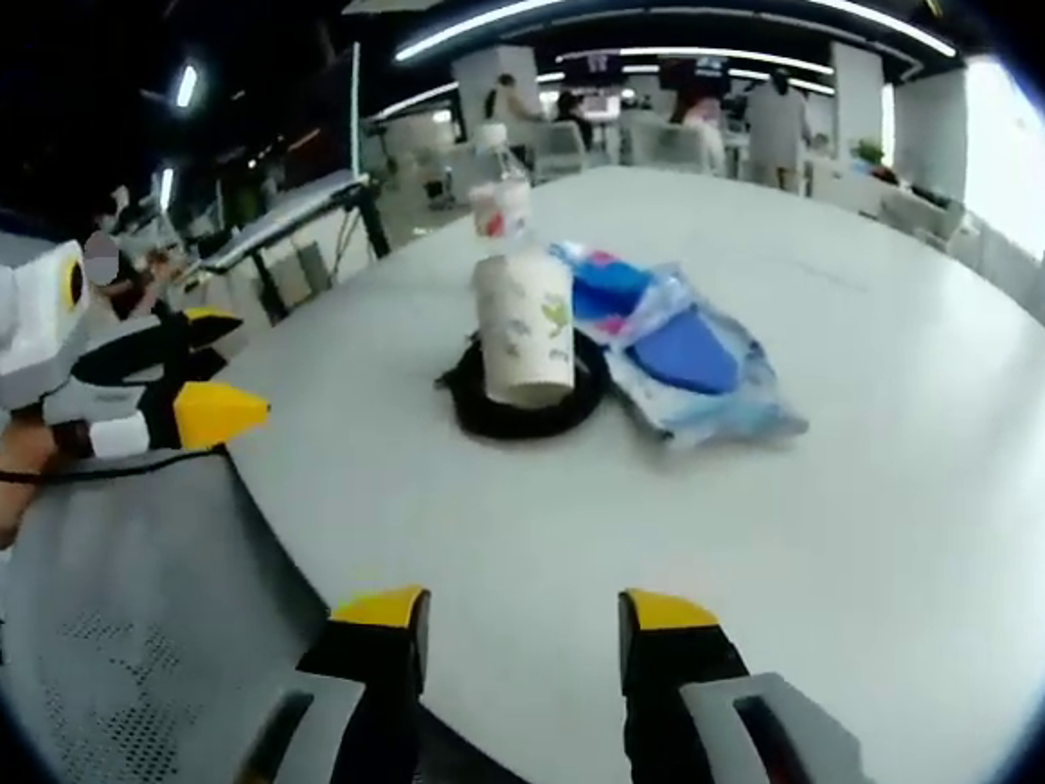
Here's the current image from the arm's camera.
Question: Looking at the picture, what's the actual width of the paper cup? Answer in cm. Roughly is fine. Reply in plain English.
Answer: Approximately 5 centimeters.

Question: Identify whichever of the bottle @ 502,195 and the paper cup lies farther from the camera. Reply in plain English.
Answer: I think the bottle.

